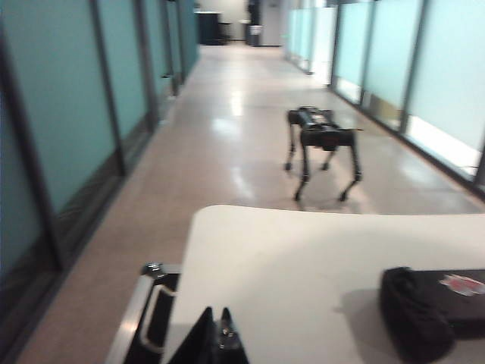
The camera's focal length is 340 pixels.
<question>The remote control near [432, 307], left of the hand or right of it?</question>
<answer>The remote control near [432, 307]? right.</answer>
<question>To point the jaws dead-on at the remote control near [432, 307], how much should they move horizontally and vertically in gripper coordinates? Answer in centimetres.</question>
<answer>It's 19.9 centimetres right and 21.0 centimetres down in the gripper's frame.</answer>
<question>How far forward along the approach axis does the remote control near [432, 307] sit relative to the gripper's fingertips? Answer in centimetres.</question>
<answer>Close to 19.1 centimetres.</answer>
